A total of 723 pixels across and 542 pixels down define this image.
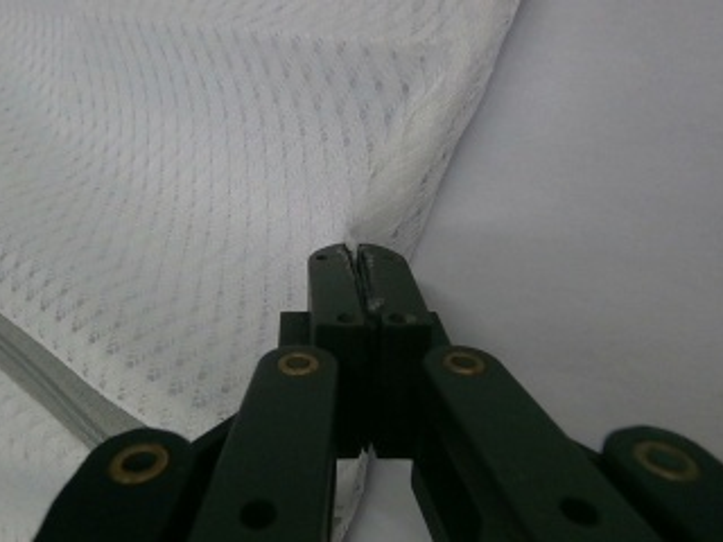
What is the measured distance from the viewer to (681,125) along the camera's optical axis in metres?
0.096

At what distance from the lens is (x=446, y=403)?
63mm

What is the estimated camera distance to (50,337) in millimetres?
154

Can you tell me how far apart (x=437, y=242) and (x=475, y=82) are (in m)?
0.037

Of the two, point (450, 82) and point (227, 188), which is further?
point (227, 188)

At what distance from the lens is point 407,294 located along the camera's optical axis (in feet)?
0.269

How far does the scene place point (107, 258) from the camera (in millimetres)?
153

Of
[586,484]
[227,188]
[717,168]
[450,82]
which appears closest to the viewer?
[586,484]

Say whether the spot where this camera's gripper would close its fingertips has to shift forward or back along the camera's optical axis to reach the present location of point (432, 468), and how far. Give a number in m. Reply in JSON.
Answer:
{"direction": "back", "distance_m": 0.042}

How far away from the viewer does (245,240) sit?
133 mm

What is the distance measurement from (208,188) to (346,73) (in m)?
0.052

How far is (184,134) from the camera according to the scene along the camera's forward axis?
149 mm

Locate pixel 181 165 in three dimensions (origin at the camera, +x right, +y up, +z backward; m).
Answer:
(-0.056, 0.033, -0.148)

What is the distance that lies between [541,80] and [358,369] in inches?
2.95

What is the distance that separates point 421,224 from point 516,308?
26mm

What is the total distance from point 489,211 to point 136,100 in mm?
124

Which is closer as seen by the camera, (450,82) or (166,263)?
(450,82)

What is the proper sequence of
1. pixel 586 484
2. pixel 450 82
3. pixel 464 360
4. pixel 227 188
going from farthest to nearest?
pixel 227 188
pixel 450 82
pixel 464 360
pixel 586 484

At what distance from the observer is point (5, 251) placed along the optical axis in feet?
0.568

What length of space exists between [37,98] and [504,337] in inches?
7.81

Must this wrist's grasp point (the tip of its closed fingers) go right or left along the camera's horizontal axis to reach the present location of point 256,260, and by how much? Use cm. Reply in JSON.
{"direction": "left", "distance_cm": 2.7}

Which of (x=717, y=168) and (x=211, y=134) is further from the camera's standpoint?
(x=211, y=134)

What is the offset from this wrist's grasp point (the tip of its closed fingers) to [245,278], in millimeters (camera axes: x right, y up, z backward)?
(-30, 4, -9)

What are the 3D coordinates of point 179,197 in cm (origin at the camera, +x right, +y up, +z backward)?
(-5.6, 2.3, -14.7)

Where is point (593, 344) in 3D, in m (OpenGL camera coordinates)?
(0.044, -0.014, -0.097)

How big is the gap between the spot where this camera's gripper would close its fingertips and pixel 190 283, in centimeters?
5.6

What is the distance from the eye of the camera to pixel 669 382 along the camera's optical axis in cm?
9.2
